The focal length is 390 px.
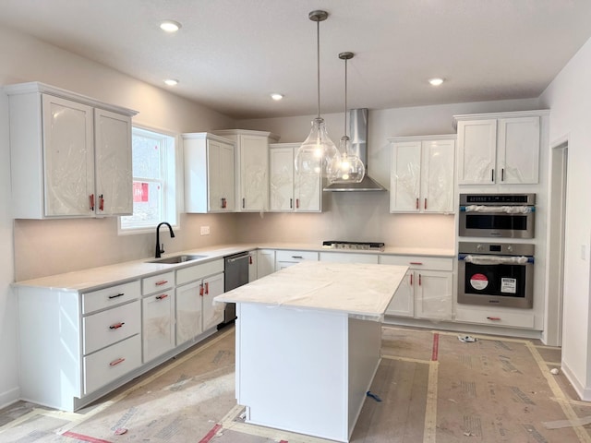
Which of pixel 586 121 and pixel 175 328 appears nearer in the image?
pixel 586 121

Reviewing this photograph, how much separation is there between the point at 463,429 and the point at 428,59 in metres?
2.90

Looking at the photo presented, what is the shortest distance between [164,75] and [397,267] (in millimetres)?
2896

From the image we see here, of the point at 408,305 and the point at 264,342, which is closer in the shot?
the point at 264,342

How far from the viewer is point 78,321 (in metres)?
2.66

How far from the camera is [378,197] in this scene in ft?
17.4

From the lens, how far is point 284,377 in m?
2.52

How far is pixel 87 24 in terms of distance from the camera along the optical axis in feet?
8.93

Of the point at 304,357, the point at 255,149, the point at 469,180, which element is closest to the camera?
the point at 304,357

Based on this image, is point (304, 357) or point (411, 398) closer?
point (304, 357)

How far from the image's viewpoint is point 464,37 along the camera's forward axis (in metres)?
2.94

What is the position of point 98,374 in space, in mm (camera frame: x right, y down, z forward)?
(-1415, 1096, 2801)

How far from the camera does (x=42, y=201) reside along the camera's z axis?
2738 millimetres

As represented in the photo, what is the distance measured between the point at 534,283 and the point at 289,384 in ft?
10.2

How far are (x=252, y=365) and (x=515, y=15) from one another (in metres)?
2.91

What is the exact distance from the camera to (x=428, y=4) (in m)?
2.44

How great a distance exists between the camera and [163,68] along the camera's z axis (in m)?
3.61

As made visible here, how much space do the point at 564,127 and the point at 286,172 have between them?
3.17m

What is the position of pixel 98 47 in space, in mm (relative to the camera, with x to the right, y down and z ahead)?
(-1577, -1393, 3123)

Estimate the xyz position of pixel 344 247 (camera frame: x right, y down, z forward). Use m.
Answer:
(0.64, 0.34, 5.03)

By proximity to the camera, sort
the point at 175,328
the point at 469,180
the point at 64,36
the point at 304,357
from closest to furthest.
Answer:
the point at 304,357 → the point at 64,36 → the point at 175,328 → the point at 469,180

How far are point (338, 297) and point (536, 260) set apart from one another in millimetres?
2843

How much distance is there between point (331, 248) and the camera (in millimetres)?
5004
